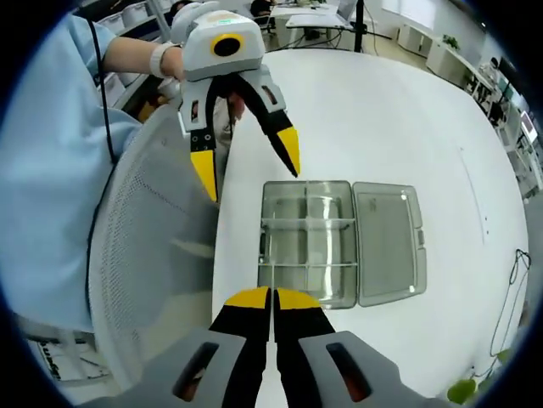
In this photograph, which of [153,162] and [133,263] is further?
[153,162]

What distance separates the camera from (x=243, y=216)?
27.4cm

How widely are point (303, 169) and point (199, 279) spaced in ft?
0.88

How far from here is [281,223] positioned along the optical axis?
0.771ft

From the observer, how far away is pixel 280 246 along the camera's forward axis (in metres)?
0.25

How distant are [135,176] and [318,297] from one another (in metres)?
0.30

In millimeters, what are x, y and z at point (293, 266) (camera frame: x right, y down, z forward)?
(30, 80, 237)

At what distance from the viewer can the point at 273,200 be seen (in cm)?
27.5

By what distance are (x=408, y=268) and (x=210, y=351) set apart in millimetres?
255

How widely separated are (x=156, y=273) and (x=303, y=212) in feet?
0.82

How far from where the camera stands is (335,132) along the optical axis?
30.7 centimetres

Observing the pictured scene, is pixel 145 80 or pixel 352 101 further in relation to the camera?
pixel 145 80

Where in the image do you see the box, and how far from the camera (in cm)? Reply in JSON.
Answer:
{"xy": [305, 246], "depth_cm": 24.4}

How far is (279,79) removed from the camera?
1.307 ft

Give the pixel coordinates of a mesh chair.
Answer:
(153, 256)

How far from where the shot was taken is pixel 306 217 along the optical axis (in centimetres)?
25.8

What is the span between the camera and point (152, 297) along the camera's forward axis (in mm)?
202

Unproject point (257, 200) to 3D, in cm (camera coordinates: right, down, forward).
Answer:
(-2.3, -1.3, 28.0)

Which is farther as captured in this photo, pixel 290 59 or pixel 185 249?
pixel 290 59
